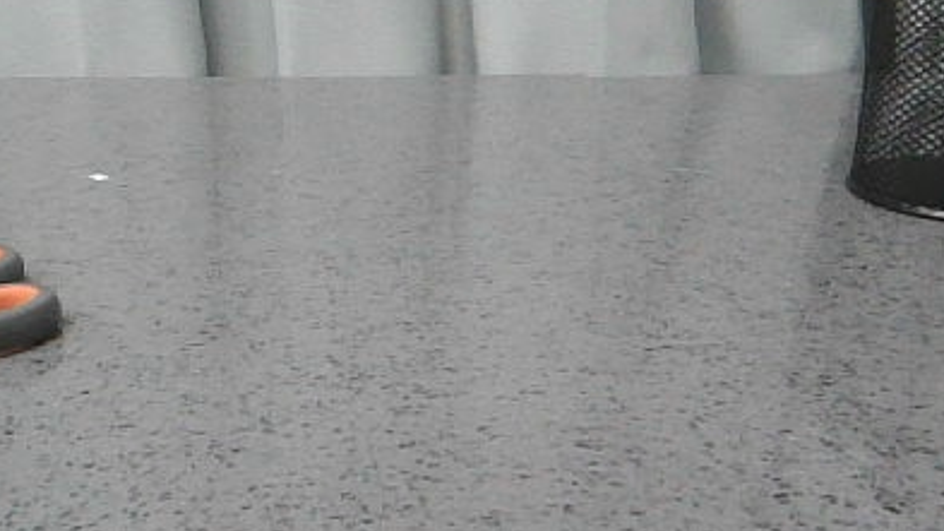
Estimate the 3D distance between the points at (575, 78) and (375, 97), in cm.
11.5
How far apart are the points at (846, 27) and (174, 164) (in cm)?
40.6
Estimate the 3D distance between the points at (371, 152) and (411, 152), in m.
0.02
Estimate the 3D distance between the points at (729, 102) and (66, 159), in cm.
41.1
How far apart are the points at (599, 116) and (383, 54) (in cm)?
12.9
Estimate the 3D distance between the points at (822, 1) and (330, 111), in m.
0.30
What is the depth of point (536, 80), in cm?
67.8
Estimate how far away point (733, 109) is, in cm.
72.2
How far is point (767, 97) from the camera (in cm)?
71.3
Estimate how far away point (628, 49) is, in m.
0.66
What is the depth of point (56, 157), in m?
0.73
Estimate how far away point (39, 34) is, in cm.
70.4
